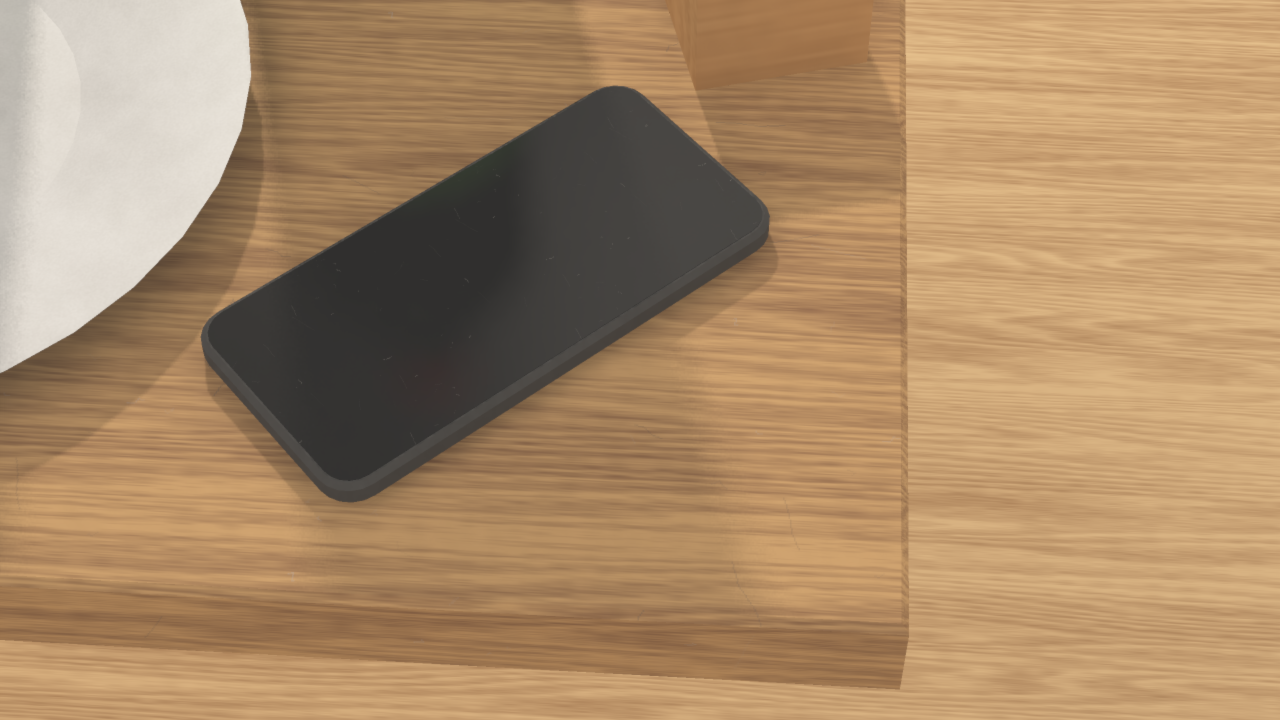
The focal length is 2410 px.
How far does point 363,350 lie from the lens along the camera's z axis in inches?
24.25

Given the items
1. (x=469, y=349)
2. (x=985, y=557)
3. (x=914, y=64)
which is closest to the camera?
(x=469, y=349)

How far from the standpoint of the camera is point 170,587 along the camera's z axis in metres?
0.583

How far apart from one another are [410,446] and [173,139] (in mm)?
121

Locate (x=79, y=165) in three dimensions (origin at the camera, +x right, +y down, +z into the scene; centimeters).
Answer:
(-15.3, -5.3, 65.7)

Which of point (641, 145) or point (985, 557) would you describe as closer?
point (641, 145)

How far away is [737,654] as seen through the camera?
0.589 metres

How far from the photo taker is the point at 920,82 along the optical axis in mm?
1615

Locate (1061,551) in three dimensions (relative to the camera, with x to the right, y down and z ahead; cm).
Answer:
(24.3, 11.0, 138.9)

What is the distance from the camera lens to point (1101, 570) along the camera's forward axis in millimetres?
1381

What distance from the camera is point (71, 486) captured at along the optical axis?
0.600m

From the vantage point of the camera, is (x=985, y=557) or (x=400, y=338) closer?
(x=400, y=338)

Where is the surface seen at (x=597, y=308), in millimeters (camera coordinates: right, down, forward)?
(-11, -13, 624)

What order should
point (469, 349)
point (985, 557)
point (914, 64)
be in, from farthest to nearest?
point (914, 64) → point (985, 557) → point (469, 349)

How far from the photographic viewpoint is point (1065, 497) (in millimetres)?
1412

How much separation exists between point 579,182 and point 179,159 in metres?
0.108

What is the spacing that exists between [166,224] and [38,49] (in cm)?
8.9

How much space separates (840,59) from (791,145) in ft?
0.112

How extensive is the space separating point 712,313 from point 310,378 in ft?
0.350

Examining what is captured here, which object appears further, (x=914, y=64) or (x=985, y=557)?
(x=914, y=64)

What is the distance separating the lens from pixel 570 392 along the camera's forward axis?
618 millimetres

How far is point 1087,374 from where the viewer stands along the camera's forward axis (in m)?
1.467

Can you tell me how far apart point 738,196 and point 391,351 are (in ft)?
0.342
